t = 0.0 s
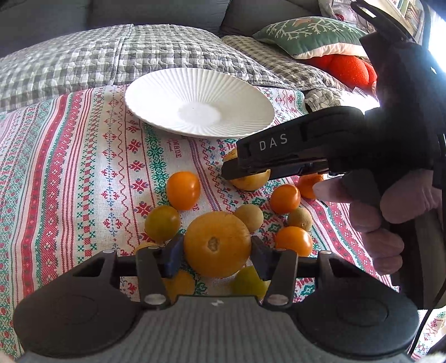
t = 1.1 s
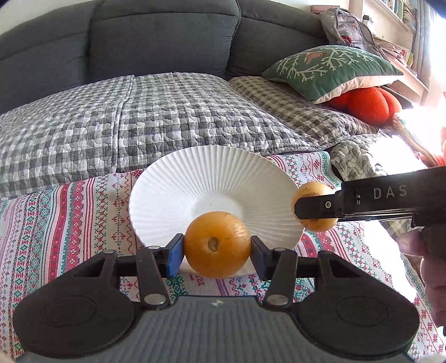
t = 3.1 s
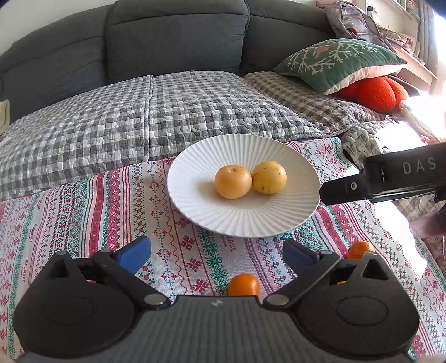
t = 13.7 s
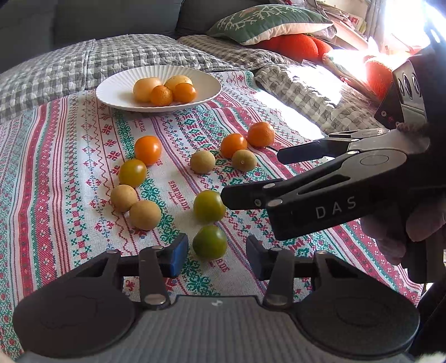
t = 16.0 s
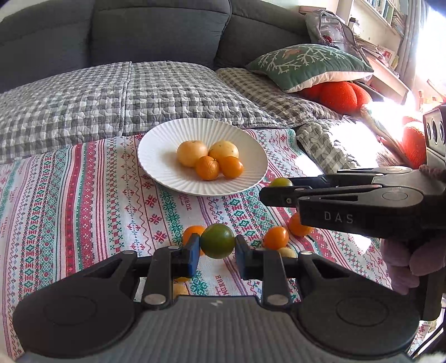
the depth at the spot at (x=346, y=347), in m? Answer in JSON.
{"answer_m": 0.033}
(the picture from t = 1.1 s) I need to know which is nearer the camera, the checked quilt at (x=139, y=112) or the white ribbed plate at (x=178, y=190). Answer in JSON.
{"answer": "white ribbed plate"}
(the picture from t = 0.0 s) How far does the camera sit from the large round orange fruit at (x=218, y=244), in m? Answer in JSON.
{"answer_m": 0.131}
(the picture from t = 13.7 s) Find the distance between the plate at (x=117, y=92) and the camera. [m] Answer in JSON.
{"answer_m": 0.299}
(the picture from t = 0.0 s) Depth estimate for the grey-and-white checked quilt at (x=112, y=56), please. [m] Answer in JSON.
{"answer_m": 0.295}
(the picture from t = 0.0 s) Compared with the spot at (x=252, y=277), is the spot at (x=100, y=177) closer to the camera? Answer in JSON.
{"answer": false}
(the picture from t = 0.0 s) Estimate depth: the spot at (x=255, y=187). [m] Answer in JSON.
{"answer_m": 0.212}
